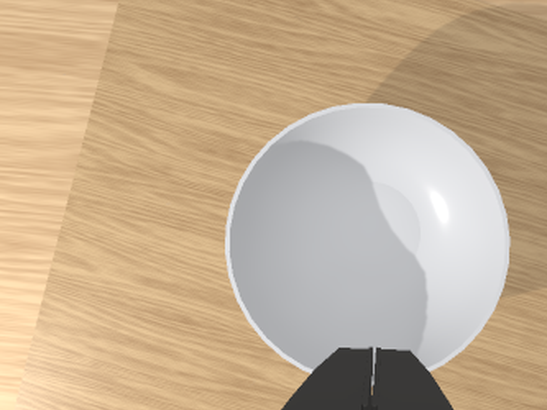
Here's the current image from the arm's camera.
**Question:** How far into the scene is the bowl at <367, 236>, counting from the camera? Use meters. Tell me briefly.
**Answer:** 0.440 m.

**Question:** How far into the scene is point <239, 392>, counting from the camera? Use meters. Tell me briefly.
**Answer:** 0.476 m.

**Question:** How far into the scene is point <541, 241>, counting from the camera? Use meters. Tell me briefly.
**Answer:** 0.419 m.

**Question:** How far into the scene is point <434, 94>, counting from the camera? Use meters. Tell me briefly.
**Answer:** 0.423 m.

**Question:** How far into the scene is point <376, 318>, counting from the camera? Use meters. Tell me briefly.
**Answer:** 0.433 m.

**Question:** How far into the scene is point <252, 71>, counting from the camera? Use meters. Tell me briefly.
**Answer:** 0.448 m.

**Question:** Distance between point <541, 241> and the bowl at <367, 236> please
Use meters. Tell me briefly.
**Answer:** About 0.132 m apart.

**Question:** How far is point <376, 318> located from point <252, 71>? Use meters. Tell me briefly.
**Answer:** Straight line: 0.210 m.

